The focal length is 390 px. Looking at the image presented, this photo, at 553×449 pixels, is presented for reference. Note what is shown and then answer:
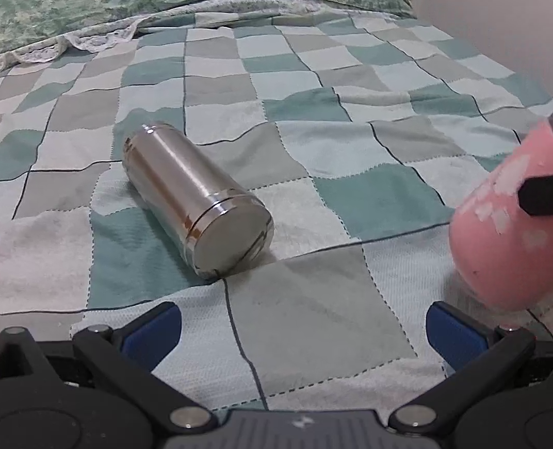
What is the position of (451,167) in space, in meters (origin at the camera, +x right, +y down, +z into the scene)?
(0.177, -0.058, 0.361)

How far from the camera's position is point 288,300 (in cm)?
23.9

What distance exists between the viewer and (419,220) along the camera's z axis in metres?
0.292

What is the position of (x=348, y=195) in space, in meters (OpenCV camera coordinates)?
(0.062, -0.025, 0.324)

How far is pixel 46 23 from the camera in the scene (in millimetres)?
739

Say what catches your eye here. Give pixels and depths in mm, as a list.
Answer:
- pink cup [534,222]: 149 mm
- checked blanket [307,114]: 440 mm
- steel cup [198,201]: 242 mm

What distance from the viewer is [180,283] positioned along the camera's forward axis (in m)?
0.247

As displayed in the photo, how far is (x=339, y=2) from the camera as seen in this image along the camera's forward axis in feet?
2.816

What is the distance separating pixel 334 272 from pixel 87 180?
249 millimetres

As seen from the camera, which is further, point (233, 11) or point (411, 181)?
point (233, 11)

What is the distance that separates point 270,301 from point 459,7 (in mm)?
2161

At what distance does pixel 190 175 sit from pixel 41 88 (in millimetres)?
492

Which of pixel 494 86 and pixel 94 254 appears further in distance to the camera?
pixel 494 86

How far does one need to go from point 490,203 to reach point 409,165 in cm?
19.3

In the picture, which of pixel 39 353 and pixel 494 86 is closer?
pixel 39 353

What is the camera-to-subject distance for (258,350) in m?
0.211

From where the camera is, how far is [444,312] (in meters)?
0.122

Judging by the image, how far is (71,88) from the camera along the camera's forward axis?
0.531 m
